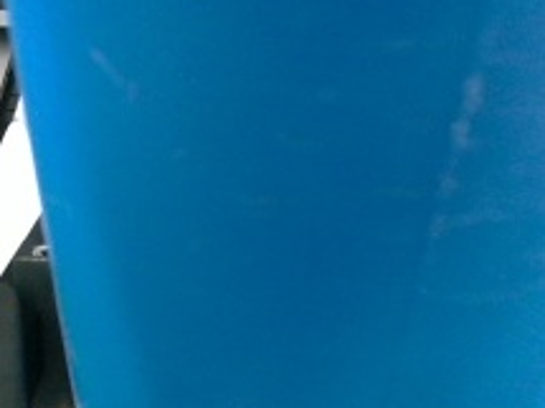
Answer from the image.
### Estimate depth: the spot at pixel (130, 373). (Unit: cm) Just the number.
6.0

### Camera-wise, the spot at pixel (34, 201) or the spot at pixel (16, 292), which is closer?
spot at pixel (16, 292)

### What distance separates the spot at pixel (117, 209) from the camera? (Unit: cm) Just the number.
4.8

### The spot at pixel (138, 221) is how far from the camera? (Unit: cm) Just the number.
4.8

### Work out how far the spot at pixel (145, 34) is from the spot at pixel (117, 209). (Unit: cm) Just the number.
1.6

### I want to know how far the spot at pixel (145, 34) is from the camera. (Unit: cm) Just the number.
3.9

